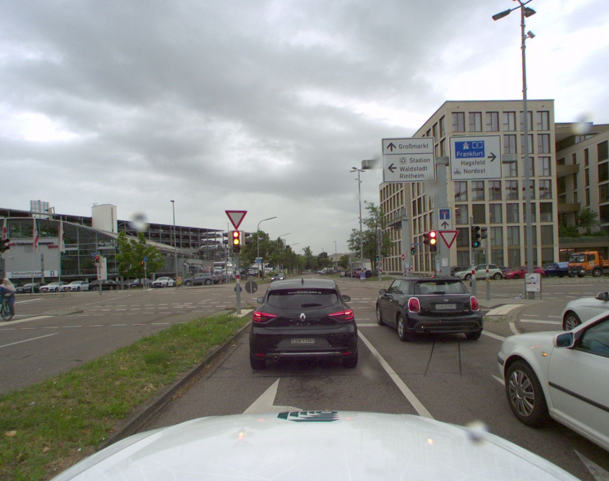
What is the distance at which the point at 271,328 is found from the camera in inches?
214

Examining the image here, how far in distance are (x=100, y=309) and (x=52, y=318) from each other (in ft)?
11.8

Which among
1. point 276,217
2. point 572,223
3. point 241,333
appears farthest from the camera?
point 572,223

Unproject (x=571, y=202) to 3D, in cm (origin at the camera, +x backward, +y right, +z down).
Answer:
(-7040, 5026, -695)

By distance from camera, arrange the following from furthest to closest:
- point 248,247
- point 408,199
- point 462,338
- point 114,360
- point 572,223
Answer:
1. point 408,199
2. point 572,223
3. point 248,247
4. point 462,338
5. point 114,360

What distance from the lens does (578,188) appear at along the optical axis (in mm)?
68931

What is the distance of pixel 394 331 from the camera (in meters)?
9.10

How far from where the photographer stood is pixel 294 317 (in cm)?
540

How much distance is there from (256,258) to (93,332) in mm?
47192

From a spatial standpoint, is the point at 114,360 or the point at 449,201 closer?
the point at 114,360

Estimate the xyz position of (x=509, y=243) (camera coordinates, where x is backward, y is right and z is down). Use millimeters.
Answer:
(-56721, 31404, 549)

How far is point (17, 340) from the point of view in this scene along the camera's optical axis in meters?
9.11

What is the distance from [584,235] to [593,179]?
39.7ft

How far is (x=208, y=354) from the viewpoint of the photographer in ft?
20.6

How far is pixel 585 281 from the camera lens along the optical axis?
27922 mm

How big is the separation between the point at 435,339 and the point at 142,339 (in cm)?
662

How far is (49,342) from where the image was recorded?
8687mm

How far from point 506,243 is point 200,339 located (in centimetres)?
5915

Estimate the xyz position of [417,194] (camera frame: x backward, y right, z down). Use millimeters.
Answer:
(-70653, 21405, -8352)

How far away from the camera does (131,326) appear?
11302mm

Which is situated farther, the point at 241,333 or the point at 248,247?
the point at 248,247

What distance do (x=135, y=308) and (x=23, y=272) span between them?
53880 mm

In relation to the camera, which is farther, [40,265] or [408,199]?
[408,199]
